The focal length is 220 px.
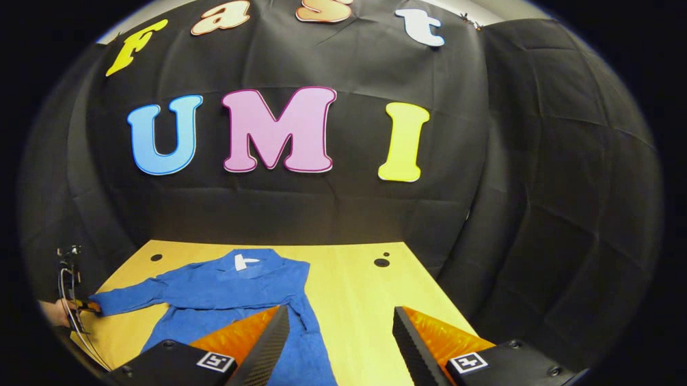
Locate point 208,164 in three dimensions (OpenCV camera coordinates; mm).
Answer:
(-440, -117, 610)

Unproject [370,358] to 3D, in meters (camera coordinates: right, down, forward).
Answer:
(0.059, 0.374, 0.314)

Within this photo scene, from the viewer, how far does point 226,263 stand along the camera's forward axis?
60.5 cm

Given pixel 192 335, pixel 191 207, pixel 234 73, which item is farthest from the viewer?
pixel 191 207

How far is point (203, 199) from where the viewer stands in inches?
25.74

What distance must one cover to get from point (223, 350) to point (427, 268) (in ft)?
3.449

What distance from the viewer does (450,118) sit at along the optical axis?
0.676 m

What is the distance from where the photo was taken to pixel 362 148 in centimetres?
67.2

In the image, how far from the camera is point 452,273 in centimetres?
88.6

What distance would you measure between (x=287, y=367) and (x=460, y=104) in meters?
1.002

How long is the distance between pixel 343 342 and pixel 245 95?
2.558 feet

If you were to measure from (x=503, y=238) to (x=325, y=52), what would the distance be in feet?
3.236

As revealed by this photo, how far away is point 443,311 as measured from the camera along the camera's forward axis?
0.450 m

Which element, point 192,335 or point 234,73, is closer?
point 192,335

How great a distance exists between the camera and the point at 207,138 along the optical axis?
576 mm

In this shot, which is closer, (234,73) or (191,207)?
(234,73)

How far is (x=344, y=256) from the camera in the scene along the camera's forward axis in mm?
739

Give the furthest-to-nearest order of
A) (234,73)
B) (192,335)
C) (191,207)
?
(191,207), (234,73), (192,335)

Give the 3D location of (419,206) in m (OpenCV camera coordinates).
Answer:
(0.292, 0.055, 0.798)

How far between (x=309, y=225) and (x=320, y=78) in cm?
56.6

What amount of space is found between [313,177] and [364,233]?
320 mm

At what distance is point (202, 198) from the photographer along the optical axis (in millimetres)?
652

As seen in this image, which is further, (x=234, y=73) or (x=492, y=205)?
(x=492, y=205)
